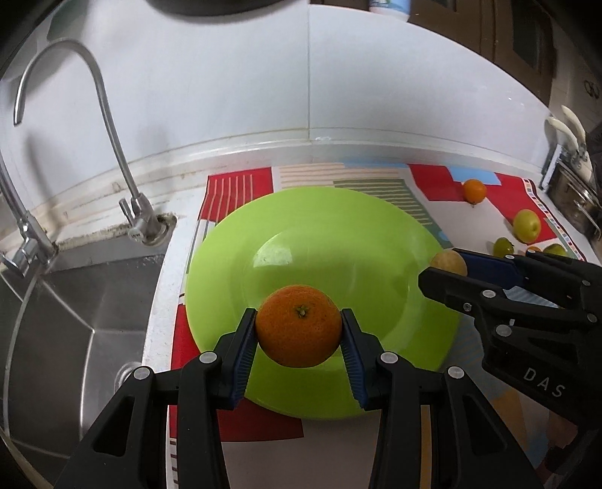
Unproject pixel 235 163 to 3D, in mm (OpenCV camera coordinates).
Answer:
(-87, -128, 295)

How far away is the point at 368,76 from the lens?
9.24 inches

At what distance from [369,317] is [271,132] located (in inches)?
10.42

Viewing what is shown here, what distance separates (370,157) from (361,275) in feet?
0.70

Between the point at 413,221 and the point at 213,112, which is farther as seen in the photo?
the point at 213,112

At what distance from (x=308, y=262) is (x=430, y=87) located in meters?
0.33

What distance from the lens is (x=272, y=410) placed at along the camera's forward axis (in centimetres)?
10.9

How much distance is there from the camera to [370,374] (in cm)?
7.1

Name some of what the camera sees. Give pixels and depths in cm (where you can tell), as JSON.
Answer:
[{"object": "green plate", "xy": [320, 226], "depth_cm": 22.6}, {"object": "sink", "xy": [68, 320]}]

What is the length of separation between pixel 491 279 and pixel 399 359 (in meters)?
0.10

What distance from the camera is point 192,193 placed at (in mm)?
294

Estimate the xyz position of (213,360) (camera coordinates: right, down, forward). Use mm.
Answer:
(-31, 38, 74)

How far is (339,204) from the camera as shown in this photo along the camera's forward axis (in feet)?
0.78

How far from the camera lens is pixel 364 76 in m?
0.23

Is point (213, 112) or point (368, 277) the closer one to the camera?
point (368, 277)

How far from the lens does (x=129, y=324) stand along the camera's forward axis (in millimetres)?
181

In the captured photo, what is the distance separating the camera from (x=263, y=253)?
0.673 feet
